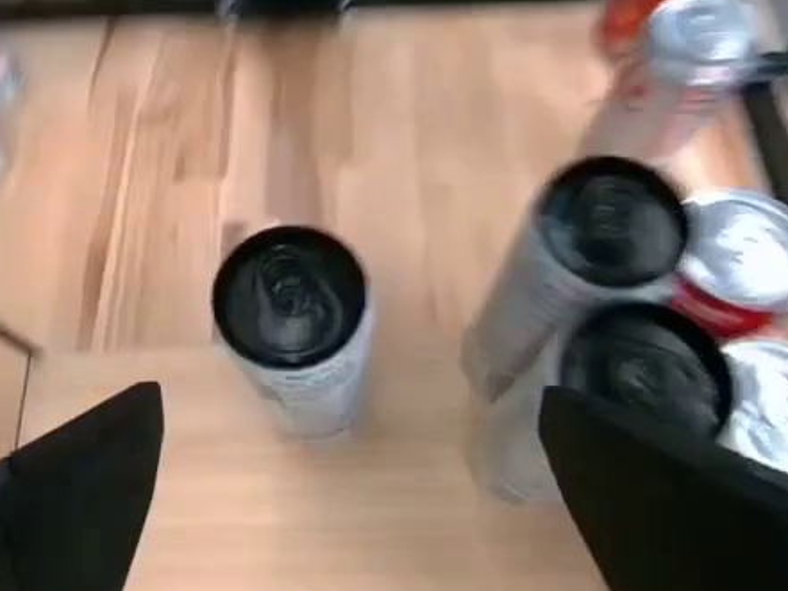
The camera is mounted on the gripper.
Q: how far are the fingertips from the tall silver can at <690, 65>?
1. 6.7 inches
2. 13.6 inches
2
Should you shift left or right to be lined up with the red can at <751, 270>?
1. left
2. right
2
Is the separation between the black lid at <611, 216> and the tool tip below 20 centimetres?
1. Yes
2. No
1
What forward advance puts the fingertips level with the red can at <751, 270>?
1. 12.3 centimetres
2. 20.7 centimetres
1
